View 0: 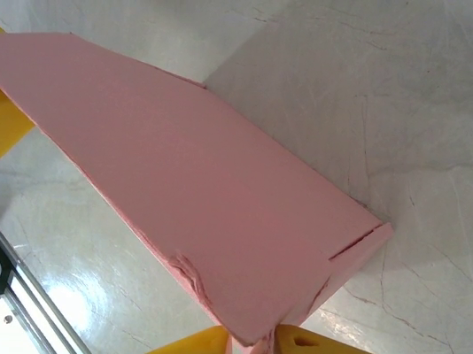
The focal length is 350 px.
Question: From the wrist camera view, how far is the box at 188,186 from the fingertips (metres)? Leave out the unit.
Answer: 0.05

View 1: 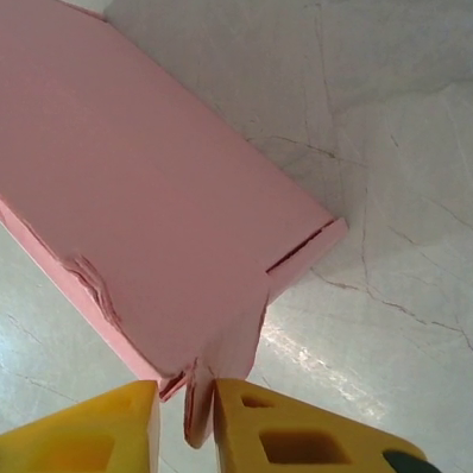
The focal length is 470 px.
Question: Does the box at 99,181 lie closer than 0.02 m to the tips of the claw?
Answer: no

